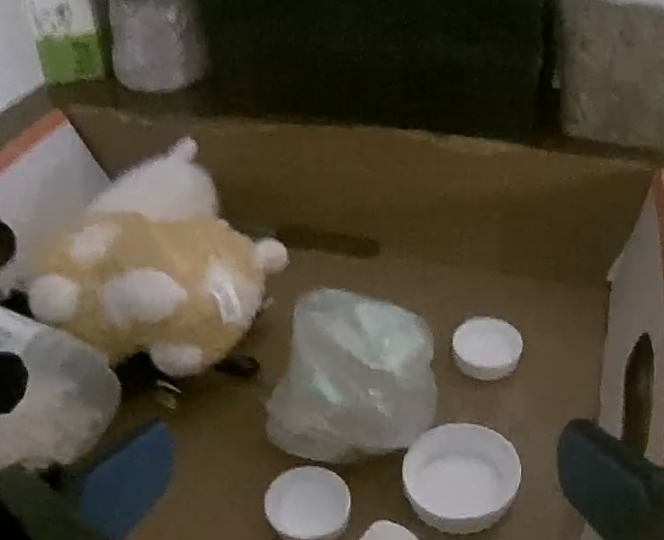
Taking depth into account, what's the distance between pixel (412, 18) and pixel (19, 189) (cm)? 27.3 centimeters
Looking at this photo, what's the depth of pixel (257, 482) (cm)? 24.8 centimeters
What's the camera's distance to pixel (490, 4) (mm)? 397 millimeters
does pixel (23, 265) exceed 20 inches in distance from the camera No
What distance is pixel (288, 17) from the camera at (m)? 0.466 meters
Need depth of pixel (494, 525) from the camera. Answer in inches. 8.8 inches
